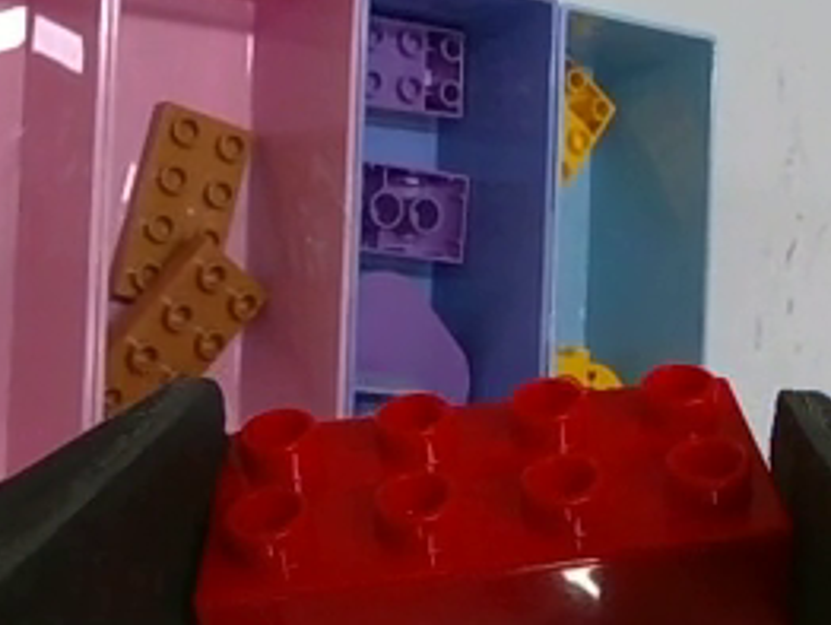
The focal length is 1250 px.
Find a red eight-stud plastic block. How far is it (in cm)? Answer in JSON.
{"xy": [413, 556], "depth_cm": 13.2}
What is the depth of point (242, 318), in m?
0.398
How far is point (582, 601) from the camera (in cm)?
13.2
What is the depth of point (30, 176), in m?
0.369
